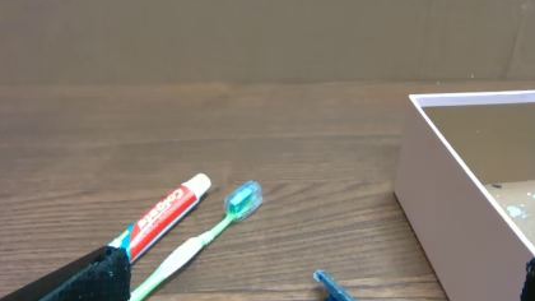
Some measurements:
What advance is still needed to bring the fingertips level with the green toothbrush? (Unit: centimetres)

Roughly 21.6 cm

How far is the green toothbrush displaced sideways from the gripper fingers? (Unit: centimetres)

Left 7.0 cm

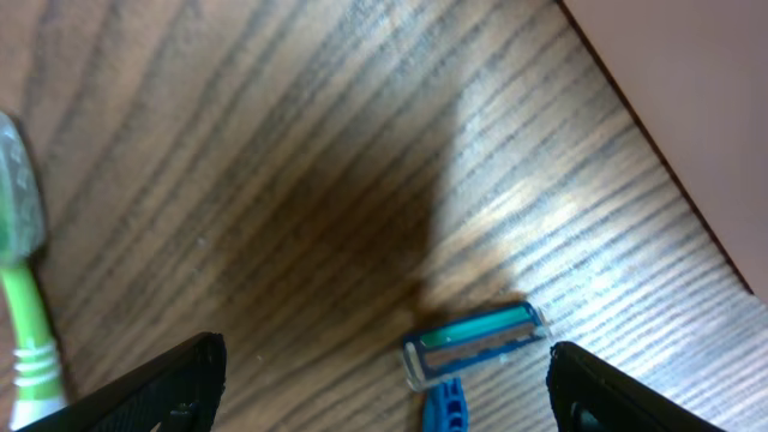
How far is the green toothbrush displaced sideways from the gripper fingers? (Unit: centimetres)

Left 9.1 cm

